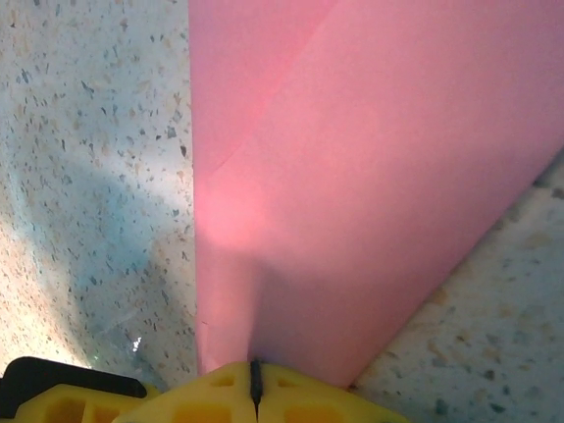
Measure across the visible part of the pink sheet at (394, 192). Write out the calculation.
Actual size ≈ 6.3 cm
Endpoints: (195, 192), (520, 192)
Size in pixels = 520 − 195 = 325 px
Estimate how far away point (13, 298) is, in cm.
20.7
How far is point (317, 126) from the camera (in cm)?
6.6
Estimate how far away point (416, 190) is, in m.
0.058
